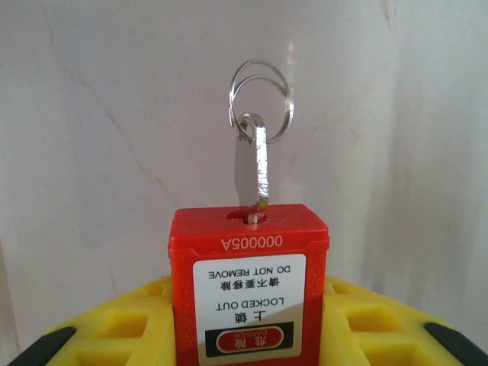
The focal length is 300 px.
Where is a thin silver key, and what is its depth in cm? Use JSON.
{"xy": [252, 152], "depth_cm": 7.8}
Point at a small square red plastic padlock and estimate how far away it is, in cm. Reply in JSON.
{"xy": [248, 281], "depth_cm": 7.0}
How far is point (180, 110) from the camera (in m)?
0.171
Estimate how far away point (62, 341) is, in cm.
5.9
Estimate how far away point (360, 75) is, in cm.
11.3
